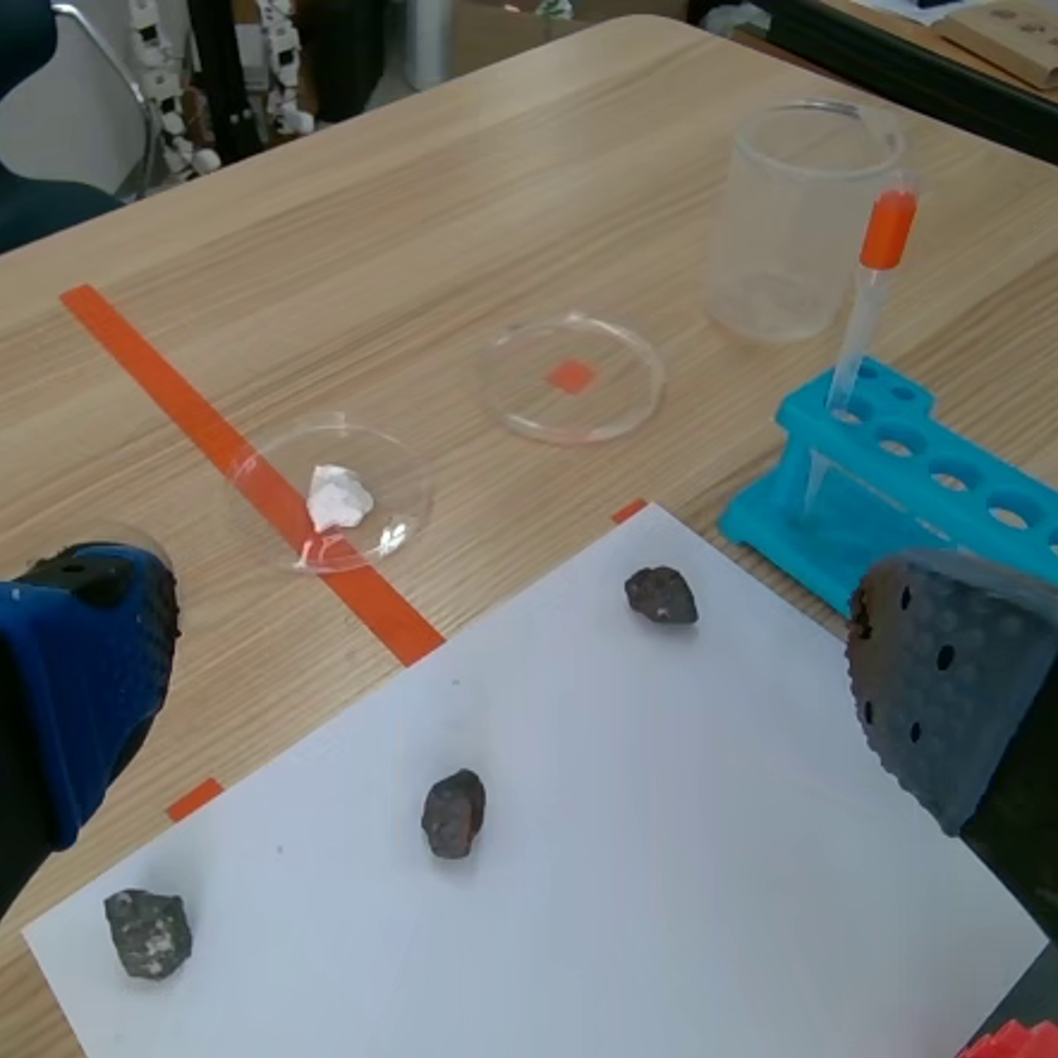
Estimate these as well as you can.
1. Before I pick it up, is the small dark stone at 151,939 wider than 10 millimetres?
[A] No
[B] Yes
[B] Yes
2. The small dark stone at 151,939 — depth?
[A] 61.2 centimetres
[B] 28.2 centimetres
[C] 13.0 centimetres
[B] 28.2 centimetres
